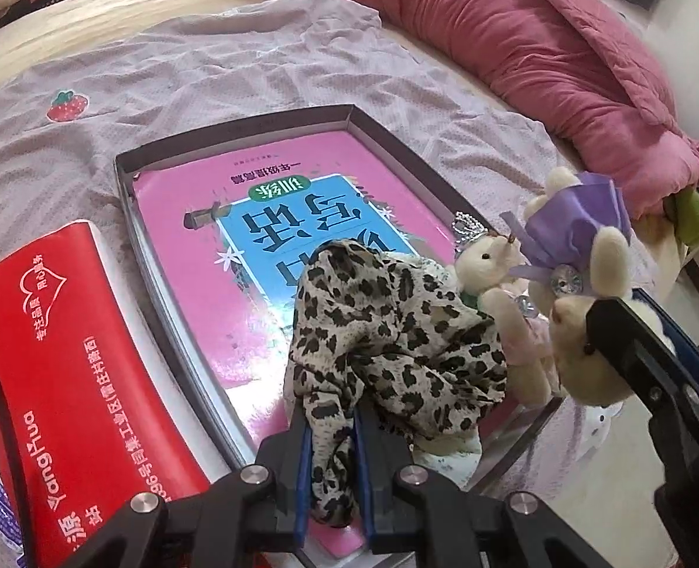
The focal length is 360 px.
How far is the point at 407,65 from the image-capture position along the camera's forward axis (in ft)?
1.627

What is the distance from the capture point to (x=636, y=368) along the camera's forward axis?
88 mm

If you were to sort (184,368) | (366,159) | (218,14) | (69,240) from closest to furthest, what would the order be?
(69,240)
(184,368)
(366,159)
(218,14)

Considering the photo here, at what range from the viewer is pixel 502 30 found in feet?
1.559

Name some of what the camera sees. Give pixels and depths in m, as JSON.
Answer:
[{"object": "leopard-print cloth", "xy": [388, 332], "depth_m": 0.119}, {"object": "smaller plush bear", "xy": [492, 274], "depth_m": 0.161}, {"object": "dark shallow box", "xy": [246, 132], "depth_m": 0.282}, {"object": "pink book", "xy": [269, 229], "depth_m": 0.244}, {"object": "red tissue pack", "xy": [65, 368], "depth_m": 0.086}]

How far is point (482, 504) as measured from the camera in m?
0.067

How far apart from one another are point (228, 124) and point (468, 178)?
230mm

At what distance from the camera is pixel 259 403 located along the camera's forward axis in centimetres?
17.5

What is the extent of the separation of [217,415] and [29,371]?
0.099 m

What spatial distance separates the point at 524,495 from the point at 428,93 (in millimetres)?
454

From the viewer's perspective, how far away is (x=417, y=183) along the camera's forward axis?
0.302 metres

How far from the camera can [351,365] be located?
4.55 inches

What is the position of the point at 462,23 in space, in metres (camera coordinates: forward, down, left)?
(0.533, -0.503, -0.219)

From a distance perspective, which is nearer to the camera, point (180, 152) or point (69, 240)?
point (69, 240)

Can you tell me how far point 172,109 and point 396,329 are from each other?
0.330 m

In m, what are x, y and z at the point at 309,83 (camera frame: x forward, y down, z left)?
(0.381, -0.241, 0.045)

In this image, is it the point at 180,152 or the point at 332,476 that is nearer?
the point at 332,476

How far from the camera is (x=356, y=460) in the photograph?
0.307 feet
